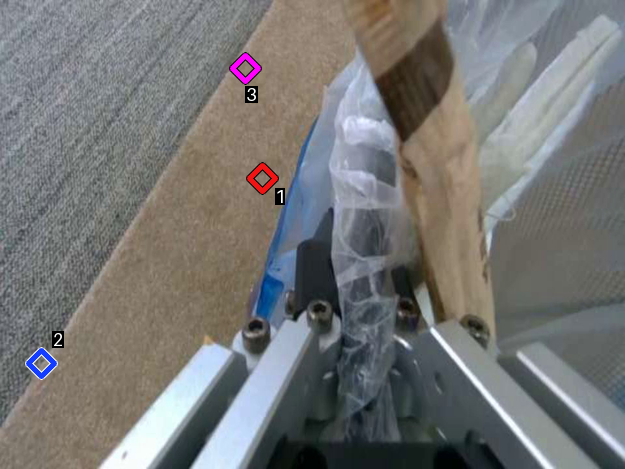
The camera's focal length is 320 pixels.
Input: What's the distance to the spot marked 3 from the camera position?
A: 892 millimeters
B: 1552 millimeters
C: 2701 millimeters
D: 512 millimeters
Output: D
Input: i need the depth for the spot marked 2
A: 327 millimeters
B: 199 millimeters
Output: A
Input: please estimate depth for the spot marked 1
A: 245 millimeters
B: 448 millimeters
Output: B
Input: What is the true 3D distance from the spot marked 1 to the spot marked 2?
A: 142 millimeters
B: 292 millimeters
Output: B
